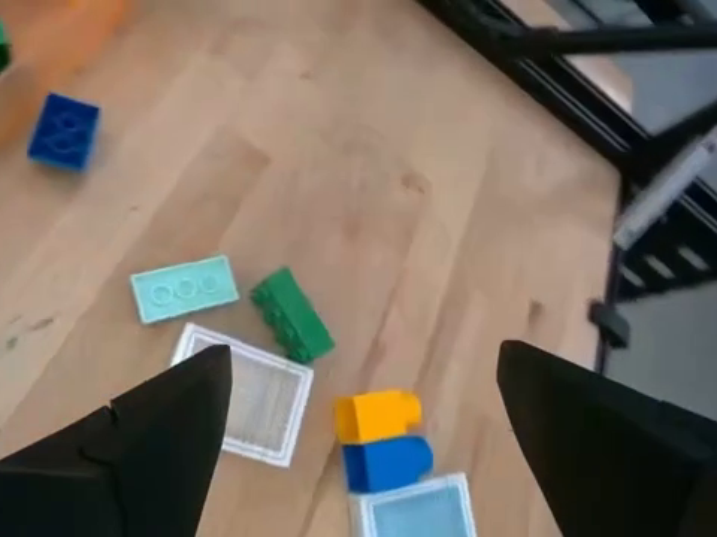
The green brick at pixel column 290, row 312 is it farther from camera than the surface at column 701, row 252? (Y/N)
N

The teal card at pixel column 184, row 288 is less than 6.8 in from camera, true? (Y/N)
N

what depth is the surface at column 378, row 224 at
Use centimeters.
41.5 cm

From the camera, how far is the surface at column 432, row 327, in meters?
0.411 m

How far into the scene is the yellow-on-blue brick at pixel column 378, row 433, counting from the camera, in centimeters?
32.1 cm

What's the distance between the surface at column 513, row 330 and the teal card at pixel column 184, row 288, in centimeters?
29.7 cm

